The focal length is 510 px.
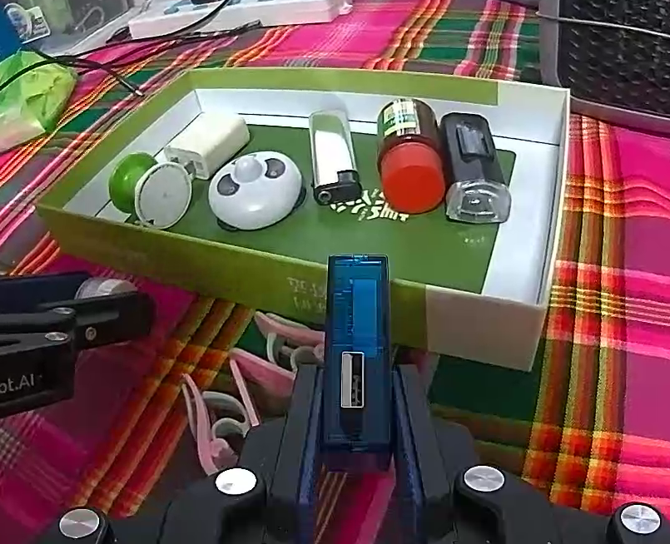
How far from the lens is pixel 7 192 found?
32.2 centimetres

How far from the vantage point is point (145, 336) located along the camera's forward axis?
0.653ft

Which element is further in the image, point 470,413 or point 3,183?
point 3,183

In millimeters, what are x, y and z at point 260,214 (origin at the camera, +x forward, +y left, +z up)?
(230, 34, 26)

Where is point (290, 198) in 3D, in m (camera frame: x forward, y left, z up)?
(0.235, 0.021, 0.034)

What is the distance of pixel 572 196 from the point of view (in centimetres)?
22.4

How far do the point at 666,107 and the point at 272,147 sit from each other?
0.227 metres

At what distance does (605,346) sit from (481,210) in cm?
8.0

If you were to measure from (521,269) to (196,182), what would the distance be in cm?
17.6

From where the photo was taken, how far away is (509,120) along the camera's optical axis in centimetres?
25.2

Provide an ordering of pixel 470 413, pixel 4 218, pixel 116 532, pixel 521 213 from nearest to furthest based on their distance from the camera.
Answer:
pixel 116 532
pixel 470 413
pixel 521 213
pixel 4 218

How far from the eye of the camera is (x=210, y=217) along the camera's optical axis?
0.821 feet

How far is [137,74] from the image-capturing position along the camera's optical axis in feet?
1.428

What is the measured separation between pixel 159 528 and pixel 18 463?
0.141m

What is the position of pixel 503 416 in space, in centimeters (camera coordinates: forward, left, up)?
(15.6, -5.4, -4.7)

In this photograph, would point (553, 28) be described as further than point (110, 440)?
Yes

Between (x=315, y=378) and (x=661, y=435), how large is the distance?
11.8cm

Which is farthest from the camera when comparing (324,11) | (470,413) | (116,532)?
(324,11)

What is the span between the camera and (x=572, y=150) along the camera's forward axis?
0.824ft

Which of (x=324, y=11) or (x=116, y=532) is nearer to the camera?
(x=116, y=532)

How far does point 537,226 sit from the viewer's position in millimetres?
211

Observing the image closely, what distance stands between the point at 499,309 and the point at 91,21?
73.2 centimetres

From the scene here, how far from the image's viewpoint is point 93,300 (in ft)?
0.564
